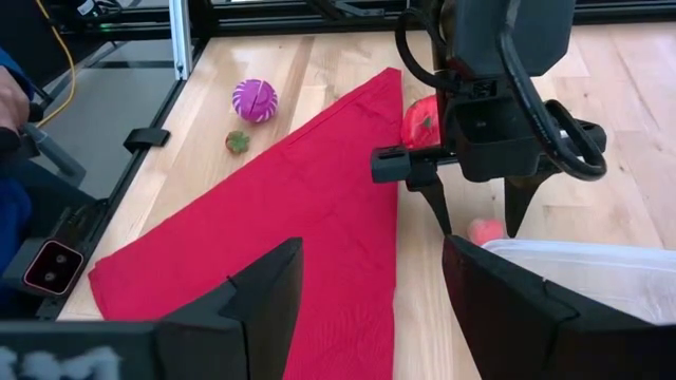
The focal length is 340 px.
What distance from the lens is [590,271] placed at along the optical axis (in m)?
0.299

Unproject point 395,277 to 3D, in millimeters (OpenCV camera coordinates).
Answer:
(52, 78, 313)

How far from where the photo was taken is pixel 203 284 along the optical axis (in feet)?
1.087

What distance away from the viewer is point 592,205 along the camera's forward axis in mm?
332

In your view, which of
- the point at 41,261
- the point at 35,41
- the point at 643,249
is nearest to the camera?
the point at 643,249

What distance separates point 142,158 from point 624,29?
680mm

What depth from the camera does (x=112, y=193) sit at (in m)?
0.408

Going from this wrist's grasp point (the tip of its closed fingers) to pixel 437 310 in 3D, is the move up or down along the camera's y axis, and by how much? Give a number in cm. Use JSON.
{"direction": "down", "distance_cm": 8.5}

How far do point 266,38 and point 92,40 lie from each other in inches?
12.98

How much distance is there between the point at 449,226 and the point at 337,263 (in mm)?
110

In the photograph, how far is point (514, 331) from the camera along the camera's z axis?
0.068 meters

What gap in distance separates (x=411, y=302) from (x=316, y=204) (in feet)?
0.451

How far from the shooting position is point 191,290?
0.328 m

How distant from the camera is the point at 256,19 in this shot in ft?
1.852

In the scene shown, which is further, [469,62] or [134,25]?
[134,25]

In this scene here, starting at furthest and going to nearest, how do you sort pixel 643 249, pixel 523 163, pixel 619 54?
pixel 619 54 > pixel 643 249 > pixel 523 163

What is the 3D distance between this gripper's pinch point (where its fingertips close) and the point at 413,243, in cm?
23.4

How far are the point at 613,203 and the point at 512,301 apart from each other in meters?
0.352

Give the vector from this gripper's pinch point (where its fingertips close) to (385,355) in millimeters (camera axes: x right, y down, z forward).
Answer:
(27, 115, 169)

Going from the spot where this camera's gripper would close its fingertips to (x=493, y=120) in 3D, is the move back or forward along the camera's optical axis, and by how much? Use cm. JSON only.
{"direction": "forward", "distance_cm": 11.1}

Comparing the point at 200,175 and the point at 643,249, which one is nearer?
the point at 643,249

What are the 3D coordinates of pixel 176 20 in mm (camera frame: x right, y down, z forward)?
(-242, -256, 504)

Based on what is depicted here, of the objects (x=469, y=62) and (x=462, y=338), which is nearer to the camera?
(x=469, y=62)

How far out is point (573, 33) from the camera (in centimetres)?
48.1

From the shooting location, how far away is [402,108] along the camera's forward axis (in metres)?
0.431

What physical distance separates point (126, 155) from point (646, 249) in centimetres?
55.6

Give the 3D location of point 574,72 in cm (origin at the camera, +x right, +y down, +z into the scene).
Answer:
(30.4, -15.5, 43.7)
